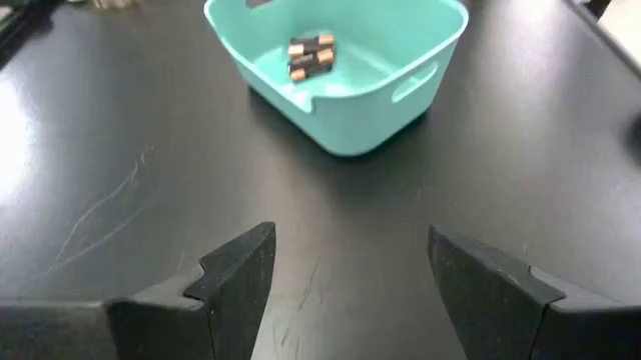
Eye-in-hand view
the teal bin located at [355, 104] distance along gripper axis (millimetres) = 138
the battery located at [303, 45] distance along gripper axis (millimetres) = 330
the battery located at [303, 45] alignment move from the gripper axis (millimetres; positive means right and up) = [-35, 79]
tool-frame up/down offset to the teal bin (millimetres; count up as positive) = 30
